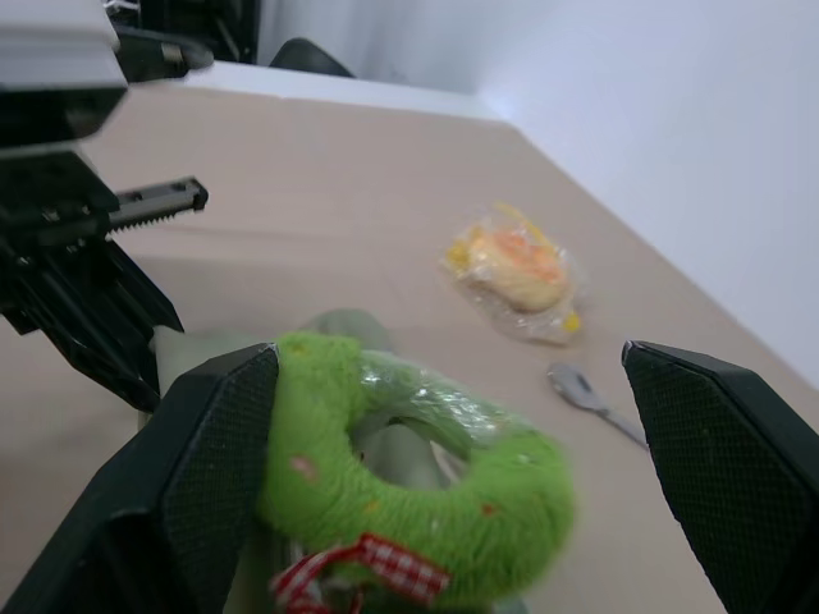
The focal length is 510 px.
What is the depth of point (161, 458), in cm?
6.1
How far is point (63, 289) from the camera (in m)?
0.154
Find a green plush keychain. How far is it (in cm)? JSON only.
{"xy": [490, 531], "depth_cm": 8.4}
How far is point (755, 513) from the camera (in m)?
0.065
